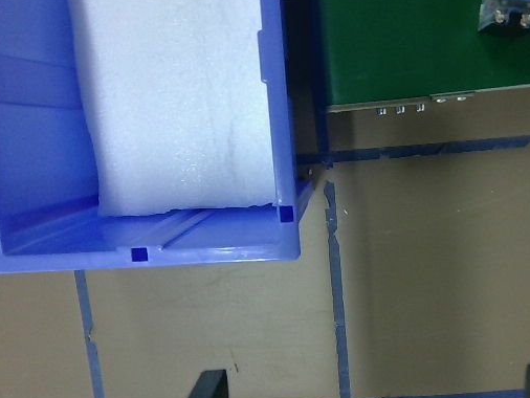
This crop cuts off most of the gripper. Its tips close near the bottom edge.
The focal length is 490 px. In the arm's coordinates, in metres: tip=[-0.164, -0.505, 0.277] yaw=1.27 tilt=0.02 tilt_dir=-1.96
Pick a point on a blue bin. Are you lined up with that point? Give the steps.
Blue bin: at (51, 228)
Where the gripper would land: (355, 232)
Error right in the image ≈ -0.225 m
Error up in the image ≈ 0.023 m
Image right, in the arm's axes = (cos(yaw), sin(yaw)) = (cos(1.27), sin(1.27)) = (0.296, 0.955)
Image up, in the arm's axes = (-sin(yaw), cos(yaw)) = (-0.955, 0.296)
Move = error right × image right + error up × image up = -0.225 × (0.296, 0.955) + 0.023 × (-0.955, 0.296) = (-0.089, -0.208) m
New position = tip + move = (-0.164, -0.505) + (-0.089, -0.208) = (-0.253, -0.713) m
Length of the move = √((-0.089)² + (-0.208)²) = 0.226 m
Lined up (within 0.02 m)? 0.226 ≥ 0.02, so no
